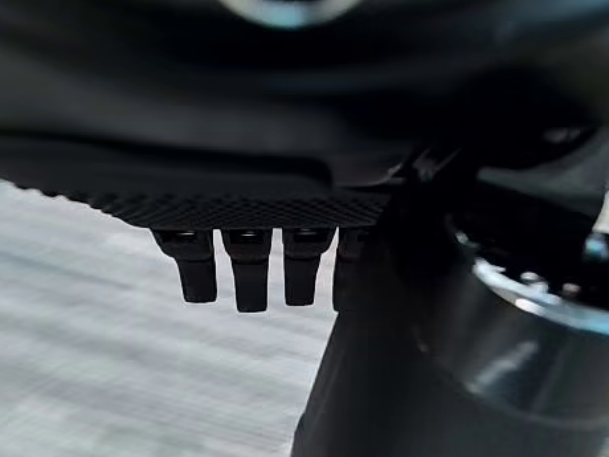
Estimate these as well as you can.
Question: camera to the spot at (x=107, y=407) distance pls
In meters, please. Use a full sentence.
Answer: From where the picture was taken, the spot at (x=107, y=407) is about 0.570 meters away.

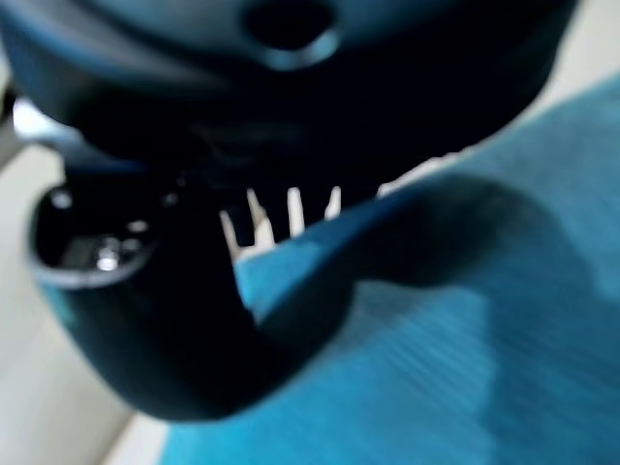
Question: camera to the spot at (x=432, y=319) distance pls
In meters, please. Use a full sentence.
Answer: From where the picture was taken, the spot at (x=432, y=319) is about 0.087 meters away.

